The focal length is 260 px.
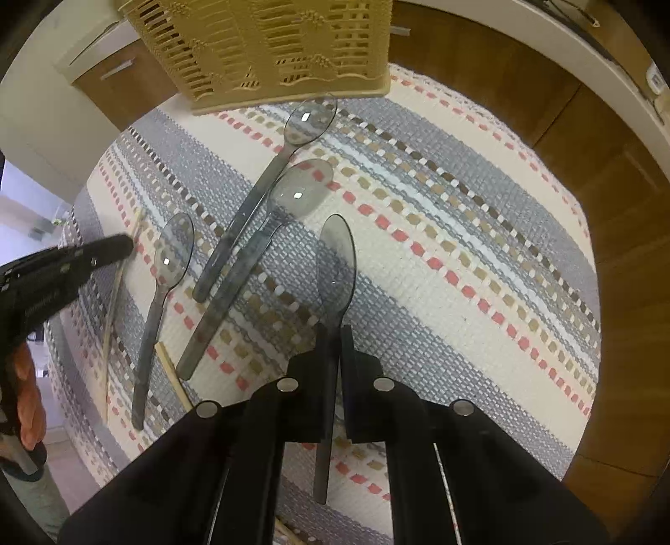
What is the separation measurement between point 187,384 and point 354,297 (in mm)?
122

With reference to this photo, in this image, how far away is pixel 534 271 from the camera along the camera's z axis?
0.132m

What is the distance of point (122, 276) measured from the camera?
0.158 metres

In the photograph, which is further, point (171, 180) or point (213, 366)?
point (171, 180)

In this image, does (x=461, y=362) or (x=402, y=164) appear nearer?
(x=461, y=362)

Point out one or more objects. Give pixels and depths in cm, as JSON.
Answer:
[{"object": "spoon", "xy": [335, 268], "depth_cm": 14.5}]

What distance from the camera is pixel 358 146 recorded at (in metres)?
0.161

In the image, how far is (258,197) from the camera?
0.511ft

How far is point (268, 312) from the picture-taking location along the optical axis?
142 millimetres

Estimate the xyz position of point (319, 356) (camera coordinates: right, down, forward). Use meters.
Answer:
(-0.006, 0.032, 0.095)

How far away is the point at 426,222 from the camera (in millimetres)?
145

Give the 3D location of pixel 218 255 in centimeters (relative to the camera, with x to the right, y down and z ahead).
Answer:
(-7.3, -1.1, 15.2)

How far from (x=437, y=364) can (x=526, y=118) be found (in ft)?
1.203

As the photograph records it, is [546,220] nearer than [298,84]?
Yes

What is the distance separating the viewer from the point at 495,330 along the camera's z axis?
12.8 cm

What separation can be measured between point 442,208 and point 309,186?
8.5 centimetres

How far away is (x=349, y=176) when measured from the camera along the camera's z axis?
0.513ft

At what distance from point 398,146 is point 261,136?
0.101 meters
